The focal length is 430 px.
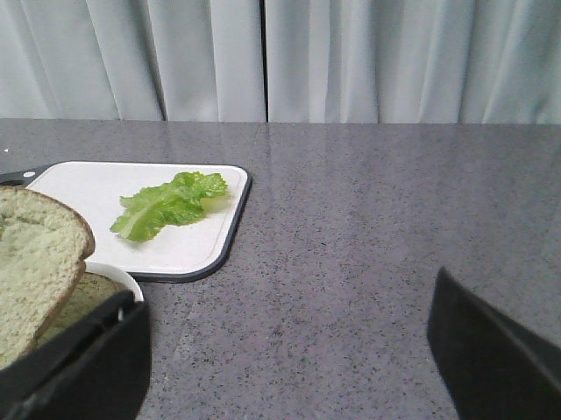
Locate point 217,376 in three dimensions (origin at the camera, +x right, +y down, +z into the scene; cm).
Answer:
(-4.8, 14.1, 34.6)

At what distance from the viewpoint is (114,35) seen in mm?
731

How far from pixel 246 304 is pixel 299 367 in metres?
0.08

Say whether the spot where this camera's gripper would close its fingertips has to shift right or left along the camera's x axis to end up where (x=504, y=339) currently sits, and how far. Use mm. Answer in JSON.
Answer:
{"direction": "right", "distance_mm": 40}

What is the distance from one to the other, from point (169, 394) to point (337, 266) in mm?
204

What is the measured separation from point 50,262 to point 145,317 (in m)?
0.26

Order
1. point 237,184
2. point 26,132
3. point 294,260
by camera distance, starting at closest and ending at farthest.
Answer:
point 294,260, point 237,184, point 26,132

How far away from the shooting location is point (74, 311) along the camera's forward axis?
0.38m

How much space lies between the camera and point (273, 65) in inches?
29.09

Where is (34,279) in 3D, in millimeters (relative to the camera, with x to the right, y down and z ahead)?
(-180, 59, 323)

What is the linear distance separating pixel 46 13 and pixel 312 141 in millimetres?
491

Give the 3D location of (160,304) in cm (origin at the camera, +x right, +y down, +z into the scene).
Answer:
(-11.2, 10.0, 41.6)

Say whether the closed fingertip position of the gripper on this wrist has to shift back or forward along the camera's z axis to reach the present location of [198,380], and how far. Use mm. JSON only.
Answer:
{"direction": "forward", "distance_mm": 227}

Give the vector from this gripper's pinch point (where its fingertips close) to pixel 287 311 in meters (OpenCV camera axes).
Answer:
(0.005, 0.071, 0.285)

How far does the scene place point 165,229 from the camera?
0.51m

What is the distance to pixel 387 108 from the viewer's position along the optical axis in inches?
30.15

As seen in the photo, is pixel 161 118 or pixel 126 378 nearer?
pixel 126 378

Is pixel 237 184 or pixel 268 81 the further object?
pixel 268 81

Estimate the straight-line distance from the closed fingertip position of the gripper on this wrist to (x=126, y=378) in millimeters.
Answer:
42

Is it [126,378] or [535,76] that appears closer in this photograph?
[126,378]

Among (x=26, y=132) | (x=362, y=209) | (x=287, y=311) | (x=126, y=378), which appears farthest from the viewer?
(x=26, y=132)

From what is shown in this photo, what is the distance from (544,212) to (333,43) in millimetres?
409

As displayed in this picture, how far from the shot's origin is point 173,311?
40.7 cm

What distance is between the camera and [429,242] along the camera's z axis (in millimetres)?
481

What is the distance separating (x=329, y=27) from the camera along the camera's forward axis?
70.6 centimetres

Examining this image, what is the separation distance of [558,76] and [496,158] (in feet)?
0.65

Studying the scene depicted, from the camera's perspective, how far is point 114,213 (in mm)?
543
